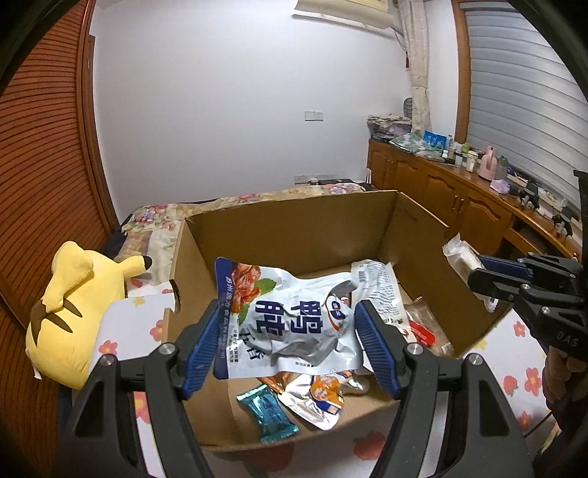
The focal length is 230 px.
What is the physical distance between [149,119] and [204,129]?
1.651ft

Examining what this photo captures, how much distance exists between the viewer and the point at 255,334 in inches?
4.07

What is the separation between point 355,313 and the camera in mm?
108

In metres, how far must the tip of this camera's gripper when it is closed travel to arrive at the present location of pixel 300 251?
0.19

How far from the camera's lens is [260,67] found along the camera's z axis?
1.38 metres

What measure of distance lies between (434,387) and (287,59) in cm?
204.5

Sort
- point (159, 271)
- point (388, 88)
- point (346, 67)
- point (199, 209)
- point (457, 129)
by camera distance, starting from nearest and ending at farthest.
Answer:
point (159, 271) → point (199, 209) → point (457, 129) → point (346, 67) → point (388, 88)

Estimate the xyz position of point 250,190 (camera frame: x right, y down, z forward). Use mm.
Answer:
(-383, -492, 1985)

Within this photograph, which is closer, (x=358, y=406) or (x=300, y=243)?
(x=358, y=406)

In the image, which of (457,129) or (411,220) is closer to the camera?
(411,220)

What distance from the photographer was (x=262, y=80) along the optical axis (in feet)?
4.76

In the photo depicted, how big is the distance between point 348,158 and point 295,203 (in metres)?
2.00

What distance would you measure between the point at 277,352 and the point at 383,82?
7.830 ft

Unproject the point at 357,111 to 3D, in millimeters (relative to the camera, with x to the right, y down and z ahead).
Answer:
(603, -1231, 1771)

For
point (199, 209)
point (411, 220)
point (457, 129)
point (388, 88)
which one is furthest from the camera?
point (388, 88)

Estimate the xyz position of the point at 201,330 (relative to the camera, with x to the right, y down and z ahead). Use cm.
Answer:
(-3.8, 3.6, 8.5)

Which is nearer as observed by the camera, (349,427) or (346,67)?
(349,427)

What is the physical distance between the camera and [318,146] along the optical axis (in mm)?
1906

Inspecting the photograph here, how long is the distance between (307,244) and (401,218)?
0.481 ft

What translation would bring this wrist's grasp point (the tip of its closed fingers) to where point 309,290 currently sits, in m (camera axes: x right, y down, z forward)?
(0.010, -0.010, -0.009)

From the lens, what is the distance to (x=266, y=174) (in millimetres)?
1939

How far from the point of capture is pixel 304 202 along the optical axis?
278 mm

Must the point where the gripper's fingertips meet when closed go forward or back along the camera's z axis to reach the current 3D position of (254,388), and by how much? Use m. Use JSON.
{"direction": "forward", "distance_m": 0.069}

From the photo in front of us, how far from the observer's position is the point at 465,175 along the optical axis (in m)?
1.10

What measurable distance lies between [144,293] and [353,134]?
205.6 cm

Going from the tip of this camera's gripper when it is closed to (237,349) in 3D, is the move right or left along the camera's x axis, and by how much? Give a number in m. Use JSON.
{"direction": "left", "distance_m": 0.026}

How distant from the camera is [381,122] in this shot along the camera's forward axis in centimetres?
166.5
